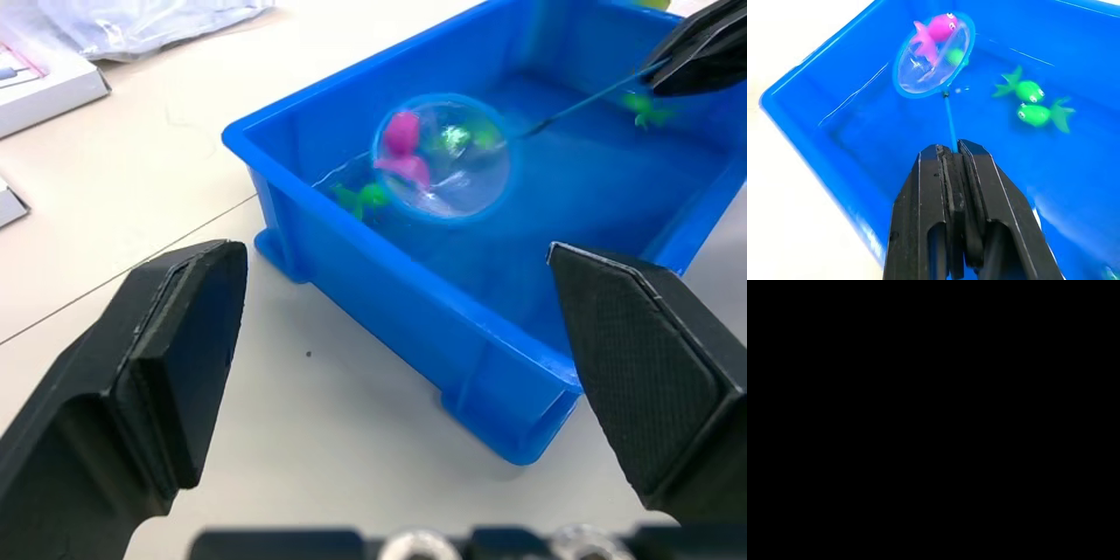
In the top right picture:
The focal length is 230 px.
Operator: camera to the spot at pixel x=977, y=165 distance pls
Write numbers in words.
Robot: Seven centimetres.
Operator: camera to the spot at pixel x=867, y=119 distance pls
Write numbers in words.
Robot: Twenty-two centimetres.
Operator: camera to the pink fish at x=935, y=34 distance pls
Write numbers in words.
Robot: Eighteen centimetres.
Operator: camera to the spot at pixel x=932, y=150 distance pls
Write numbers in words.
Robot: Eight centimetres.
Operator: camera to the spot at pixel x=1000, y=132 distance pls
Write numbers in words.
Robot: Nineteen centimetres.
